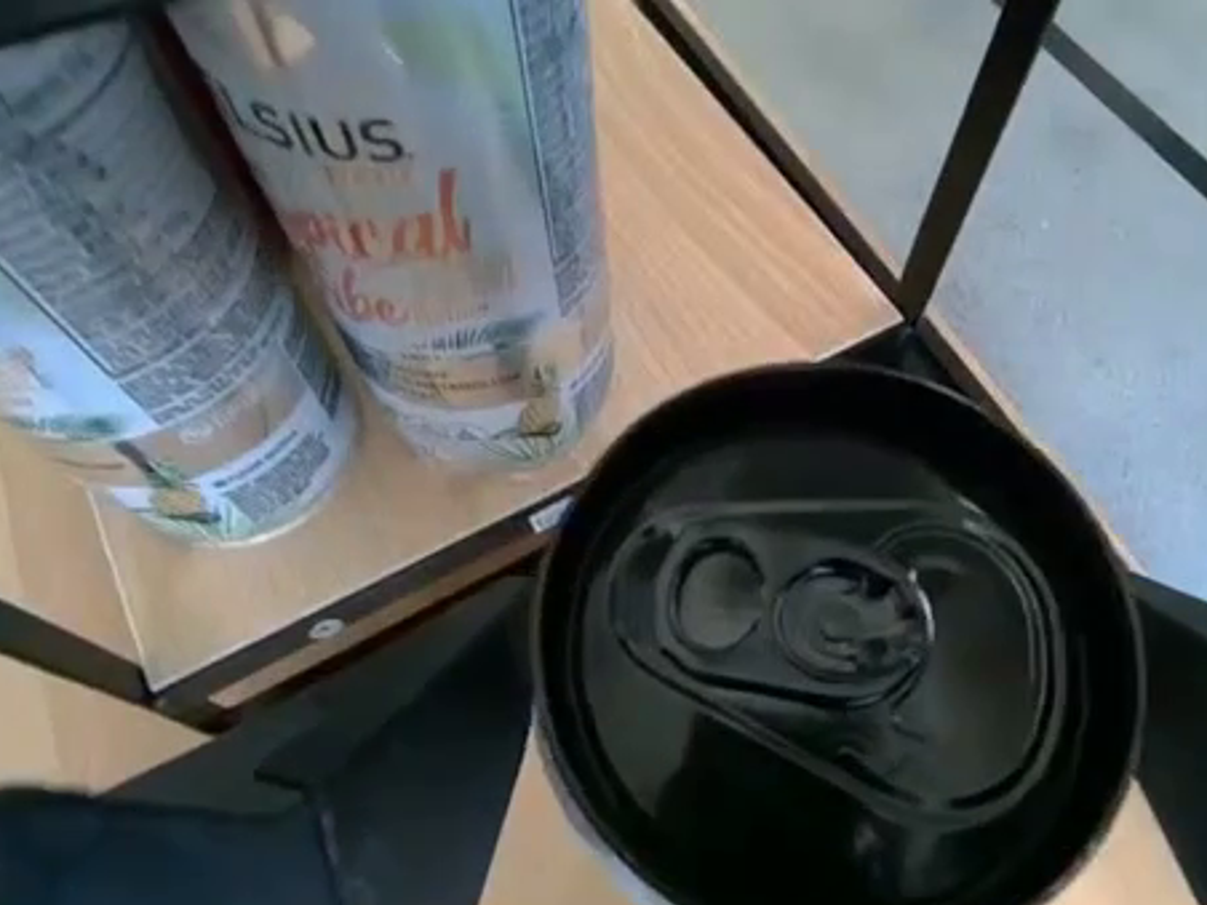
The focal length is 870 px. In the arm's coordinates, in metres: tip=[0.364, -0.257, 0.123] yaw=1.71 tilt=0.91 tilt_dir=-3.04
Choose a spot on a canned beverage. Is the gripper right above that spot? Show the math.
Canned beverage: at (837, 642)
Where the gripper would land: (806, 627)
Gap right in the image: about 0.002 m
Gap up in the image: about -0.006 m
Image right, in the arm's axes = (cos(yaw), sin(yaw)) = (cos(1.71), sin(1.71)) = (-0.139, 0.990)
Image up, in the arm's axes = (-sin(yaw), cos(yaw)) = (-0.990, -0.139)
Move = gap right * image right + gap up * image up = 0.002 * (-0.139, 0.990) + (-0.006) * (-0.990, -0.139) = (0.006, 0.003) m
New position = tip + move = (0.364, -0.257) + (0.006, 0.003) = (0.370, -0.254) m
Length of the move = sqrt(0.006^2 + 0.003^2) = 0.007 m
Lined up (within 0.02 m)? 0.007 < 0.02, so yes
